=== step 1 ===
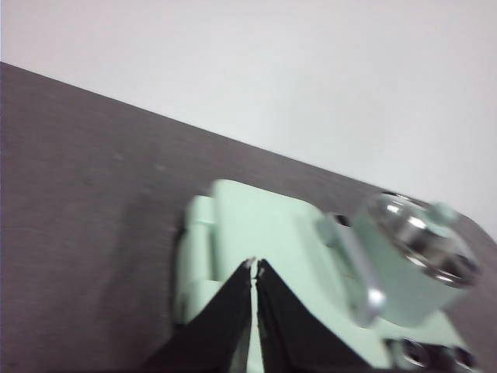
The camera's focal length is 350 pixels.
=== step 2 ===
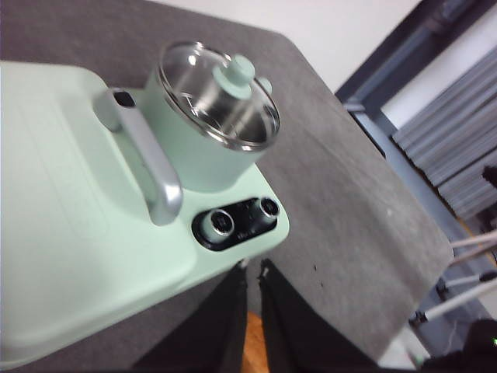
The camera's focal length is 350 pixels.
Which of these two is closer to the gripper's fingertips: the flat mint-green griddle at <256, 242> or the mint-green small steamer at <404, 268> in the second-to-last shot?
flat mint-green griddle
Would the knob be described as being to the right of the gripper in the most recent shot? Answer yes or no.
No
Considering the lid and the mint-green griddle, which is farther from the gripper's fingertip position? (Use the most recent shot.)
lid
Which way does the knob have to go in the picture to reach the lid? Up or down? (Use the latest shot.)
up
